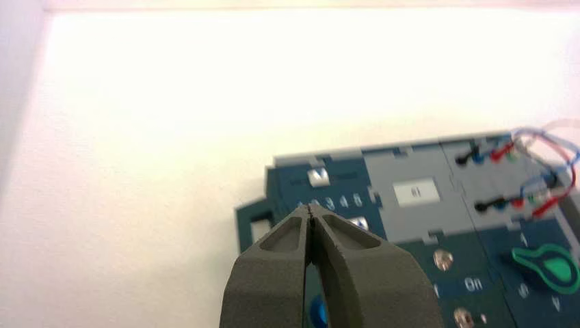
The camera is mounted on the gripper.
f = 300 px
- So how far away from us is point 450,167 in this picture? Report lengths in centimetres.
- 33.9 centimetres
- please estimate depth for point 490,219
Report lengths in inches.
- 12.5 inches
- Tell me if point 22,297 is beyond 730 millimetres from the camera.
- Nope
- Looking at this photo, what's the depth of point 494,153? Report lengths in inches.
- 13.6 inches
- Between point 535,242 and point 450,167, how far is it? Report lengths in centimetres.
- 11.3 centimetres
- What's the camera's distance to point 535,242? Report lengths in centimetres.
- 31.0 centimetres
